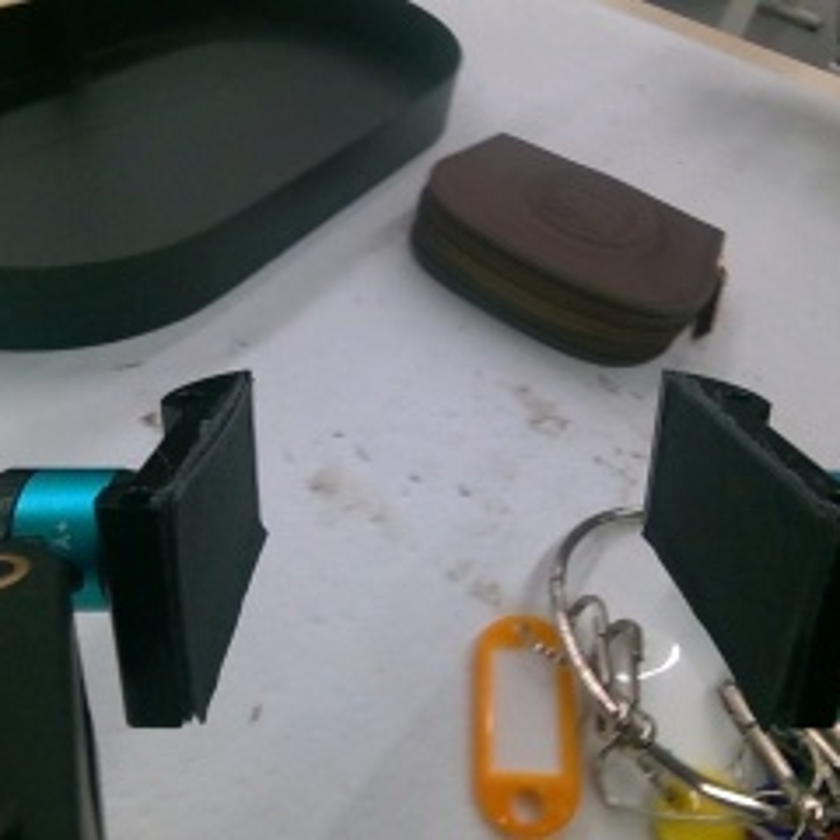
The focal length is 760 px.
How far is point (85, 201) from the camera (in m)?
0.27
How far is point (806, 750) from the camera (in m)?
0.17
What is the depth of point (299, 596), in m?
0.18
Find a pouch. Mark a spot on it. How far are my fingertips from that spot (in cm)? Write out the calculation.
Where the fingertips would meet: at (453, 470), depth: about 11.4 cm
Pouch: at (565, 246), depth: about 25.6 cm
Ahead = object depth - fingertip depth = 25.6 - 11.4 = 14.2 cm
Right of the fingertips: about 5.0 cm
Down from the fingertips: about -6.6 cm
Straight-line distance = sqrt(ahead^2 + right^2 + down^2) = sqrt(14.2^2 + 5.0^2 + (-6.6)^2) = 16.4 cm
